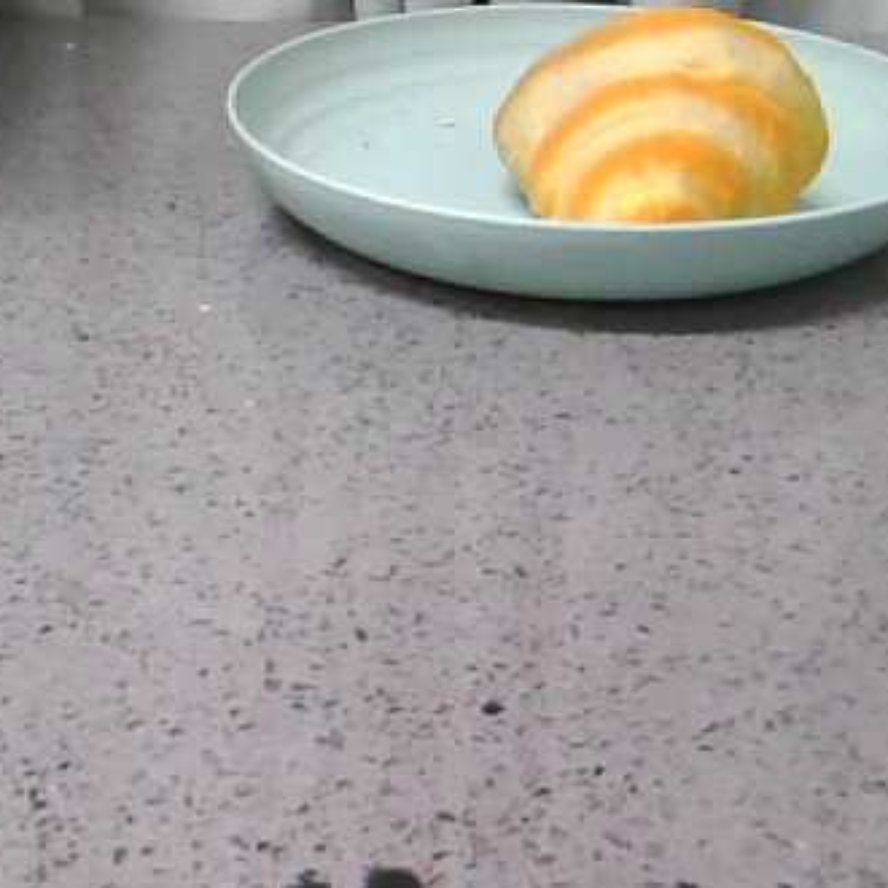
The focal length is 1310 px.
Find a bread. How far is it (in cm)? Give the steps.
Location: (674, 114)
Endpoints: (496, 114), (822, 114)
Span in pixels = 822 − 496 = 326 px
Actual span ≈ 8.1 cm
Depth = focal length × actual span / span in pixels = 1310 × 8.1 / 326 = 32.5 cm
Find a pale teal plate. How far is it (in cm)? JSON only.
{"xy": [361, 119], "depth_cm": 41.6}
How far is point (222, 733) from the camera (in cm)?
19.9
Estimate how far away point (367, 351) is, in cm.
30.1
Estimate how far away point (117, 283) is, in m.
0.330
